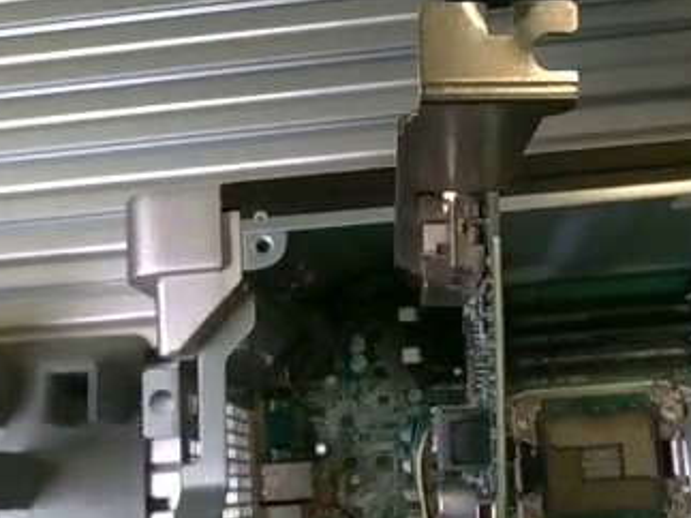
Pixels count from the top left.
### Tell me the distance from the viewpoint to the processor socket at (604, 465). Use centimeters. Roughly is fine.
Somewhere near 39 centimeters.

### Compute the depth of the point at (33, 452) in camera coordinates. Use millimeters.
451 millimeters, roughly.

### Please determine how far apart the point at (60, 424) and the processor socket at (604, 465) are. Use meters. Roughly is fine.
0.27 meters or so.

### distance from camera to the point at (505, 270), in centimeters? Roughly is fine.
Close to 41 centimeters.

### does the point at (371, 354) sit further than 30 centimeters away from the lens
Yes

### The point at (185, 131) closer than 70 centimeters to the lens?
Yes

